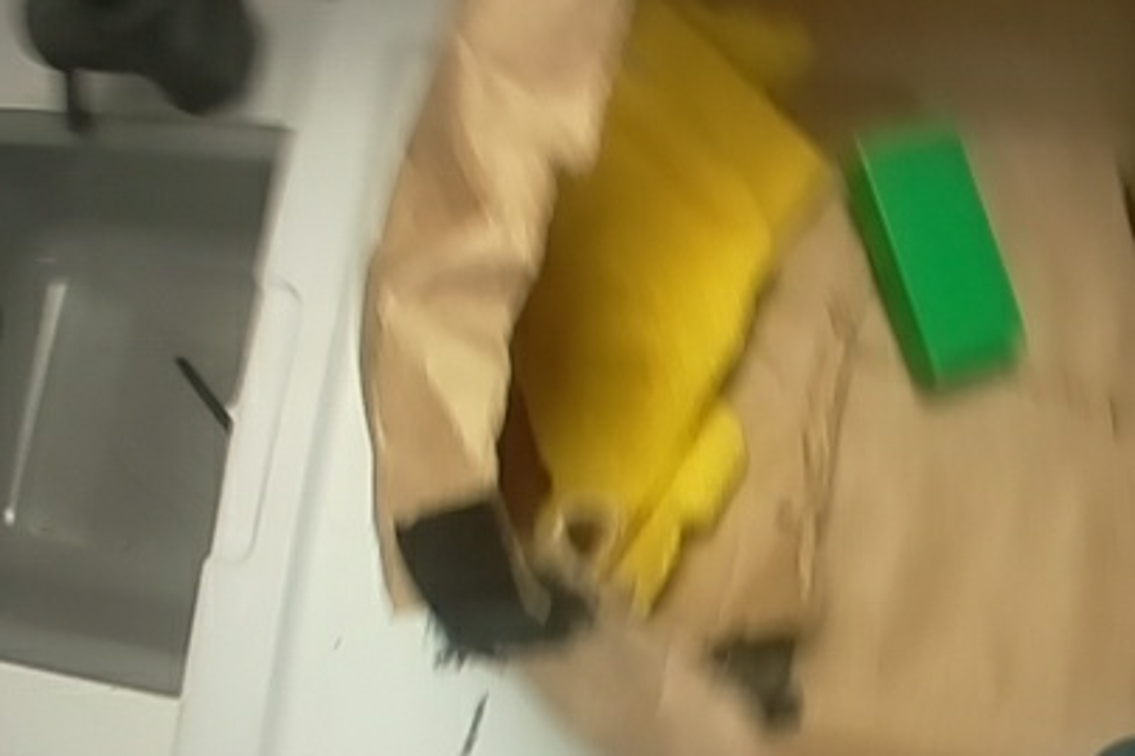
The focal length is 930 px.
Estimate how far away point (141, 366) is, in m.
0.357
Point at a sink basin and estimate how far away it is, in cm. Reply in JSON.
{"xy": [29, 498], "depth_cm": 35.4}
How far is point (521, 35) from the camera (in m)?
0.150
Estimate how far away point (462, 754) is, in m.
0.250
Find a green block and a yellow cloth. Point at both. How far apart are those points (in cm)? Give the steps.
Green block: at (914, 195), depth ≈ 23.5 cm
Yellow cloth: at (664, 237), depth ≈ 22.9 cm
Gap in the image plane ≈ 6.5 cm
Depth gap = 23.5 - 22.9 = 0.6 cm
Straight-line distance = sqrt(gap in the image plane^2 + depth gap^2) = sqrt(6.5^2 + 0.6^2) = 6.5 cm
